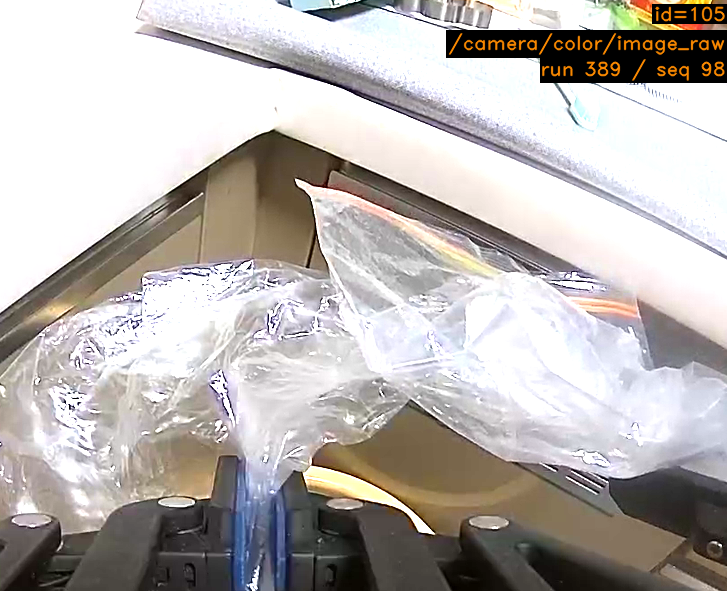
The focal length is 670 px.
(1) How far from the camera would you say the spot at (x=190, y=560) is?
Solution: That's 0.09 metres.
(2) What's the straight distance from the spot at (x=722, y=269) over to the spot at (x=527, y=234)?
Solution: 0.12 metres or so.
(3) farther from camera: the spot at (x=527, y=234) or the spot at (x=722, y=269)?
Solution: The spot at (x=527, y=234), I'd say.
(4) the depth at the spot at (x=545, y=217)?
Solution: Looks like 0.37 metres.
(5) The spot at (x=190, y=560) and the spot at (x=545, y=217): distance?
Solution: Approximately 0.32 metres.
